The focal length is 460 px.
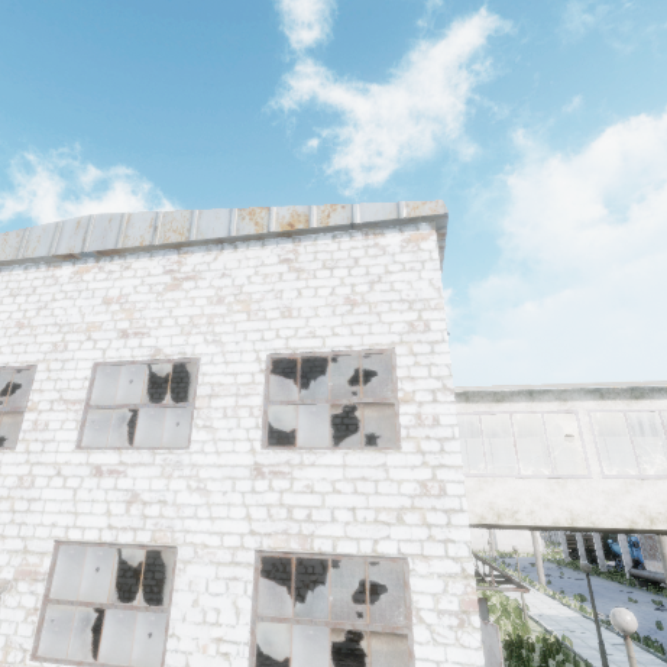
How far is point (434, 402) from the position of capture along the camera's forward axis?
378 inches

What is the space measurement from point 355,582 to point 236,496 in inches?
382

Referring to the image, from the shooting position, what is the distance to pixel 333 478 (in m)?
9.37

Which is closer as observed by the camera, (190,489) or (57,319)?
(190,489)

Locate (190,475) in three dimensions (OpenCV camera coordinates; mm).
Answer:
(-3075, 3004, 9797)

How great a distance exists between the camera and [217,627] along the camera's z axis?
28.6 ft

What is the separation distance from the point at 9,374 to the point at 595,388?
2242 centimetres

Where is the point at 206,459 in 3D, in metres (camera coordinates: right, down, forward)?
(-2.75, 2.68, 9.86)

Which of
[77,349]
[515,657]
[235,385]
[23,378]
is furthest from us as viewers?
[23,378]

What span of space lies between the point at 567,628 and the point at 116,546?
23.2 meters

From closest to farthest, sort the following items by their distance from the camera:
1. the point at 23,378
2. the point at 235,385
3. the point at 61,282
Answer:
the point at 235,385 < the point at 61,282 < the point at 23,378

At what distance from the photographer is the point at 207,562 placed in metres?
9.14

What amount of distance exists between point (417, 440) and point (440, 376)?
4.55ft

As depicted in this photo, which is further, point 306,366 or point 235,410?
point 306,366

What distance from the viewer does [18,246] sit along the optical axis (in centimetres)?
1257

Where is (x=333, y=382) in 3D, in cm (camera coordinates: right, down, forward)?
(-7, 204, 1977)

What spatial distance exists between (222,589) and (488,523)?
19.8ft

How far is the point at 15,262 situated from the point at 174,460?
26.0 ft

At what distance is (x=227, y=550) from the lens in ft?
30.1

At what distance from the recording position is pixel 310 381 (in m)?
19.9

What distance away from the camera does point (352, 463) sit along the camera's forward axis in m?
9.42

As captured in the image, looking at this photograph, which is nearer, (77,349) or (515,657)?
(77,349)

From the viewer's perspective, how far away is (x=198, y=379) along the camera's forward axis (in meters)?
10.6
